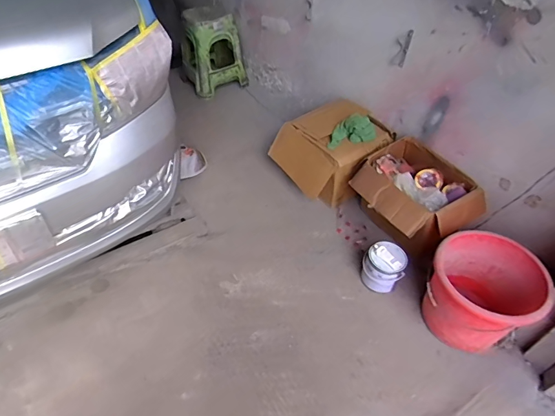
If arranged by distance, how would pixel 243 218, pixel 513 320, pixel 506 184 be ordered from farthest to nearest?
1. pixel 243 218
2. pixel 506 184
3. pixel 513 320

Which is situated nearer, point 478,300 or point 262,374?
point 262,374

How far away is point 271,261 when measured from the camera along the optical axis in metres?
1.85

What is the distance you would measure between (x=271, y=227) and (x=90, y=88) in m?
1.15

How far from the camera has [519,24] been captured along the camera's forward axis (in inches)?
57.94

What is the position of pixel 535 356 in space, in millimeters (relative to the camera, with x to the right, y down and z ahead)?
(954, 549, 1517)

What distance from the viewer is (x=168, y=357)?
4.677ft

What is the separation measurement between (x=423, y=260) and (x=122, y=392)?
1304 millimetres

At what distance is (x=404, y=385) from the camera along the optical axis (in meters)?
1.48

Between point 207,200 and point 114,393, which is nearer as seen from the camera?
point 114,393

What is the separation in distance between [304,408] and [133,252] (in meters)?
0.99

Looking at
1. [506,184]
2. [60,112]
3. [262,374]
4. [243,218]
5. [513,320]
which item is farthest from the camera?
[243,218]

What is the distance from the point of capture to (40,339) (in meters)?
1.46

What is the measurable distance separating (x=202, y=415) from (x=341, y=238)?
1056mm

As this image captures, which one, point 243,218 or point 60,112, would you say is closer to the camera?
point 60,112

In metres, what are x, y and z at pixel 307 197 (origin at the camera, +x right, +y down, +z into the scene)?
(0.162, -0.054, 2.144)

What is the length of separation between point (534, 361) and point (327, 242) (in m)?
0.94

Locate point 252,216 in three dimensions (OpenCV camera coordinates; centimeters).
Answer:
(-13.6, 4.3, 208.8)

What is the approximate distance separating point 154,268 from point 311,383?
2.742 feet

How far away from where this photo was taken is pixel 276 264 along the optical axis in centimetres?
184.5

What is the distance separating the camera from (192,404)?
1.32 metres

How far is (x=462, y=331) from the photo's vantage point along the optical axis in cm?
148.1

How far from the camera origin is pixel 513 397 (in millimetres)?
1495
